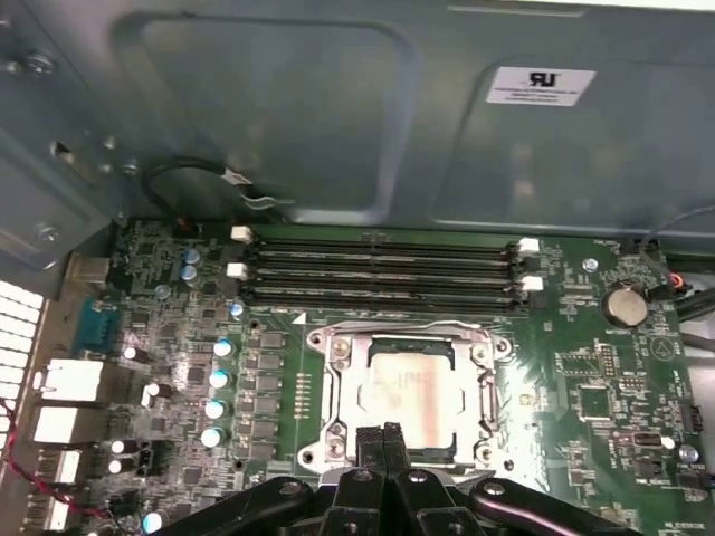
I wonder if the case wall located at (541,85) is further away from the camera than the cpu cover located at (488,386). Return a boolean.
Answer: false
Could you tell me how far apart the case wall located at (541,85) and the cpu cover located at (488,386) really are? Use cm.
Answer: Somewhere around 13.6 centimetres.
Say which is more distant from the camera: pixel (152,261) or pixel (570,98).
Answer: It would be pixel (152,261).
Is pixel (74,36) nearer to the camera than pixel (311,456), or the other way round?
Answer: Pixel (74,36) is nearer.
Is pixel (101,269) further back in the scene than pixel (469,28)? Return a boolean.
Answer: true
